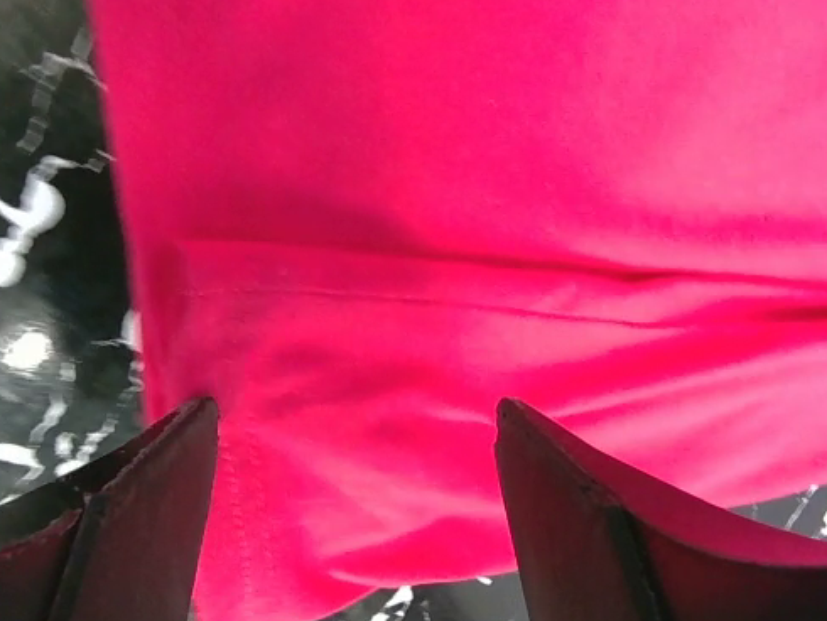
Which way is the red t-shirt at 488,120 from the fingertips, left or right, and how far?
A: left 0.031 meters
B: right 0.031 meters
B
Given the gripper's current pointing direction, how far ahead of the fingertips is the red t-shirt at 488,120?
A: 0.013 meters
B: 0.007 meters
C: 0.026 meters
D: 0.050 meters
D
